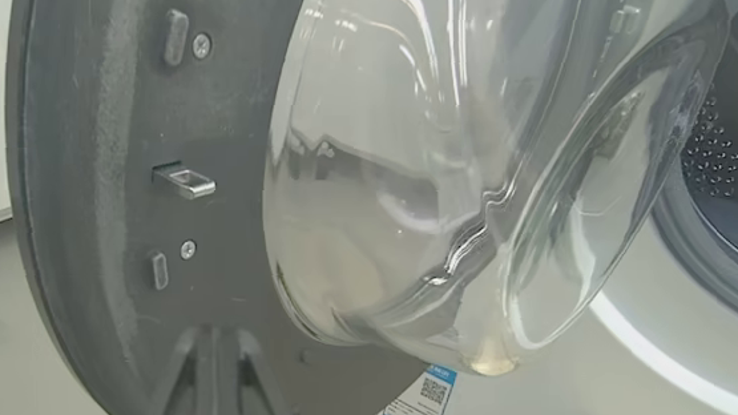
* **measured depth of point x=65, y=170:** 0.15 meters
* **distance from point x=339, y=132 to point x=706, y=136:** 0.43 meters
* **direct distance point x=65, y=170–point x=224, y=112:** 0.05 meters
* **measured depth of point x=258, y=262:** 0.21 meters
